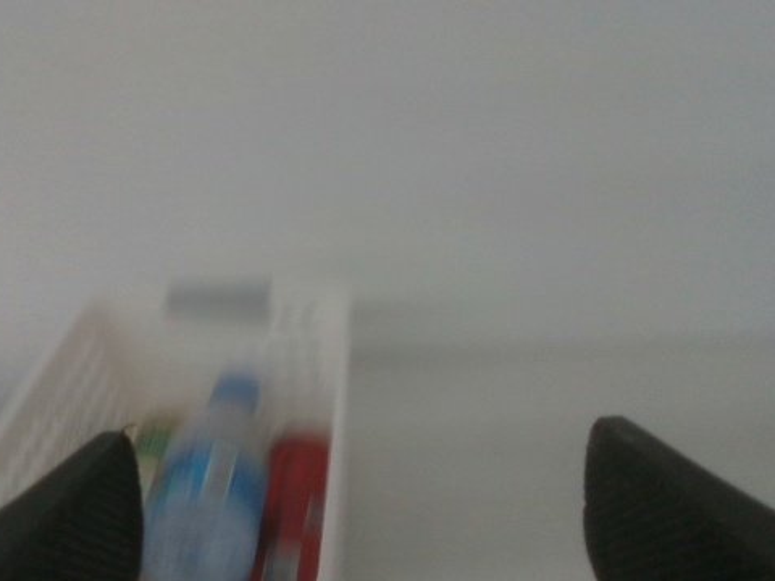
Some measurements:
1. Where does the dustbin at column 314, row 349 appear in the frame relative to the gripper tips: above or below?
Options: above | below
above
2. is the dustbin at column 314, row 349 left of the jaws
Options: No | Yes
Yes
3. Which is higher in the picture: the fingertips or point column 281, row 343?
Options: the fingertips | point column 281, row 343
point column 281, row 343
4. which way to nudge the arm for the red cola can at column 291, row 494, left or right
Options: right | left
left
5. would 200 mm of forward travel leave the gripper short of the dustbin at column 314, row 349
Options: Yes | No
Yes
